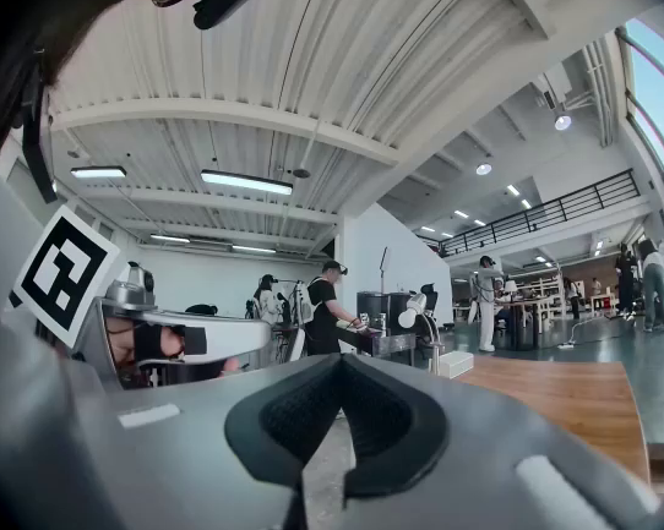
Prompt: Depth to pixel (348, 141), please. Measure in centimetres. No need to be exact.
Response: The range from the camera to pixel (348, 141) is 169 cm.

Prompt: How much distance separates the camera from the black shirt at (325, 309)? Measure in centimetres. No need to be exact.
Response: The black shirt at (325, 309) lies at roughly 181 cm from the camera.

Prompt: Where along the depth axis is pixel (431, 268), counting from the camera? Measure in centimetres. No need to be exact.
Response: Pixel (431, 268) lies at roughly 461 cm from the camera.

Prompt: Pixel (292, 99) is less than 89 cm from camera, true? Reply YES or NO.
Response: NO.

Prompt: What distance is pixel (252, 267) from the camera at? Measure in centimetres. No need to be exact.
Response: From the lens, pixel (252, 267) is about 510 cm away.

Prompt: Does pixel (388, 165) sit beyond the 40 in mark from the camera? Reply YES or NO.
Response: YES.

